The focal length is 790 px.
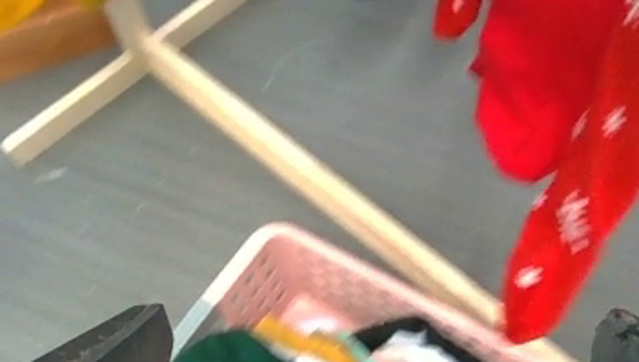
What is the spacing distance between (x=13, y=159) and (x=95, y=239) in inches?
4.10

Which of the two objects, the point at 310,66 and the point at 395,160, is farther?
the point at 310,66

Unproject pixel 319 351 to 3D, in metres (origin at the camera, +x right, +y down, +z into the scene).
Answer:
(0.001, 0.101, 0.462)

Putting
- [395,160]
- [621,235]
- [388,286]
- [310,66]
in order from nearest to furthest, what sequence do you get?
[388,286] → [621,235] → [395,160] → [310,66]

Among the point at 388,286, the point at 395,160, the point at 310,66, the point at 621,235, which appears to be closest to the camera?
the point at 388,286

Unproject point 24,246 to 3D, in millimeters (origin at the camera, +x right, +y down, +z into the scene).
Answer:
(-219, 50, 610)

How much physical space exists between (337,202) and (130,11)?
0.23m

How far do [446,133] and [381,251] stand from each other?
125mm

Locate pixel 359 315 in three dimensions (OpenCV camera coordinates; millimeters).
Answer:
(27, 89, 513)

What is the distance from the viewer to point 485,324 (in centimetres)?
48.2

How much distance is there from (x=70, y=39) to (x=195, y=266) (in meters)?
0.25

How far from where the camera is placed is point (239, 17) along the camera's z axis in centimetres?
71.4

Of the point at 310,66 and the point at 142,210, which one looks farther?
the point at 310,66

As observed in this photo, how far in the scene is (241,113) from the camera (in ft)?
1.97

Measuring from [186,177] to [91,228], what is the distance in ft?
0.26

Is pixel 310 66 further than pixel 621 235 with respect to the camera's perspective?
Yes

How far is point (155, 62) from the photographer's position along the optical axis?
0.66 m

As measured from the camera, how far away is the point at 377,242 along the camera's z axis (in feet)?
1.79

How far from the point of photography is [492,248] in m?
0.56

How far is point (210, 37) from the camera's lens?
70.5 cm

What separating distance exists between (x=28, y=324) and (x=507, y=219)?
351mm

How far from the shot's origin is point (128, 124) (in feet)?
2.17

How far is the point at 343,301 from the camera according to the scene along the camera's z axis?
0.51 metres
